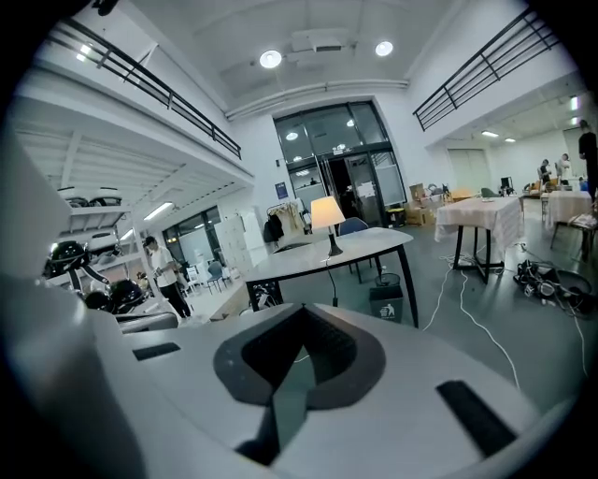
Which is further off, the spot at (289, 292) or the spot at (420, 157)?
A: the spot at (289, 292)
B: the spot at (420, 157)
B
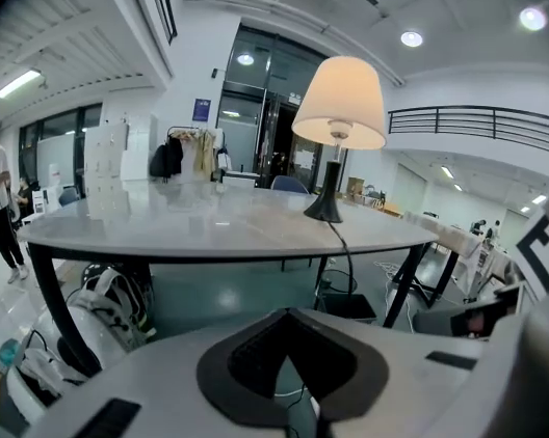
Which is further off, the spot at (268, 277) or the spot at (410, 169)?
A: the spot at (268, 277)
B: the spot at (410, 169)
B
